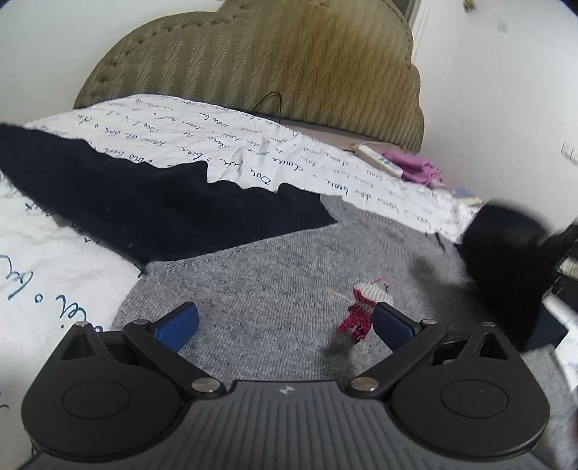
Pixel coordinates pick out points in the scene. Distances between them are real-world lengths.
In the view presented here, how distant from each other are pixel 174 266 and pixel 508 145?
2.125 meters

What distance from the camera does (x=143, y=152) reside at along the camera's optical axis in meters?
0.293

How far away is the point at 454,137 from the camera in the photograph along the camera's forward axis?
165.9 cm

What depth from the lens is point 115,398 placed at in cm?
4.7

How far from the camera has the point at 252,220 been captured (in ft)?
0.734

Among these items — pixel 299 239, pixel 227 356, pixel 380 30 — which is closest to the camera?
pixel 227 356

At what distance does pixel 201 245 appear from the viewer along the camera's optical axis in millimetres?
180

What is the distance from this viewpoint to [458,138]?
1639 millimetres

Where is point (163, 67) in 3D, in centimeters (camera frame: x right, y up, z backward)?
(-35.9, 51.1, -61.9)

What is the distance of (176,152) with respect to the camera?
31.8cm

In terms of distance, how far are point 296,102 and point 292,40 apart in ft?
0.860

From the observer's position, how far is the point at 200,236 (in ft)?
0.614

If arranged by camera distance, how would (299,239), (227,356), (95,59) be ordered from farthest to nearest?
1. (95,59)
2. (299,239)
3. (227,356)

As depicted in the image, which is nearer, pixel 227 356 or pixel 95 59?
pixel 227 356

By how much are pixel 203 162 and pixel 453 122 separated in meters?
2.093

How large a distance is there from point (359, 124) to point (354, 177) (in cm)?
101.8

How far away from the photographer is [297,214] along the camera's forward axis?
260 mm

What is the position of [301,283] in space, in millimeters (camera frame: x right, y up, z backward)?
(11, -29, -184)

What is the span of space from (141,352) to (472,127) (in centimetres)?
221.6

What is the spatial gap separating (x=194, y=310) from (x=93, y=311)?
0.060m

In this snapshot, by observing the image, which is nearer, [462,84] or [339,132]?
[339,132]

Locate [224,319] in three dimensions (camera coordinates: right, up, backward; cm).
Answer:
(-3.3, -4.2, -14.0)

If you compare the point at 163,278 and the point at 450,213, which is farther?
the point at 450,213
